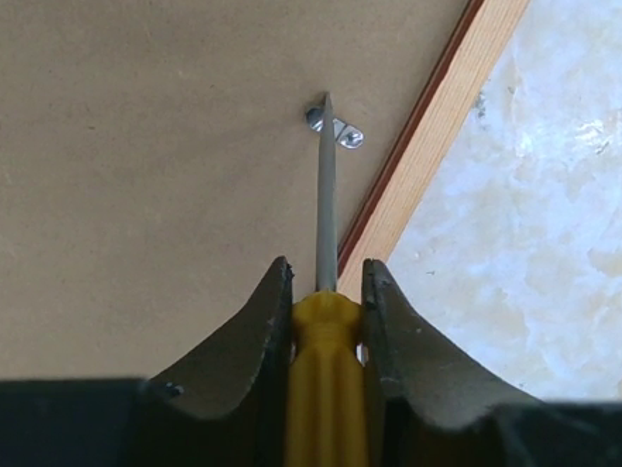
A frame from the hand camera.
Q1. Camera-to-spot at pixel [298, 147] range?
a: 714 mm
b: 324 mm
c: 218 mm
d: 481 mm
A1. c

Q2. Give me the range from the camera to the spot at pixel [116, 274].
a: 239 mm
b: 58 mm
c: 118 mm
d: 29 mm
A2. a

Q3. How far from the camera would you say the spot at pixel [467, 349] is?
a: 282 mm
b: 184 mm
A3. a

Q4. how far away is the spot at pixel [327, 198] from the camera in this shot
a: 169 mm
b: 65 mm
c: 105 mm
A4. a

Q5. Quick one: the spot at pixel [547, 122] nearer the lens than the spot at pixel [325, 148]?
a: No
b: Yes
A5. a

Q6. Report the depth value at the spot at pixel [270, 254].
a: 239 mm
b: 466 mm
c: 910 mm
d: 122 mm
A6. a

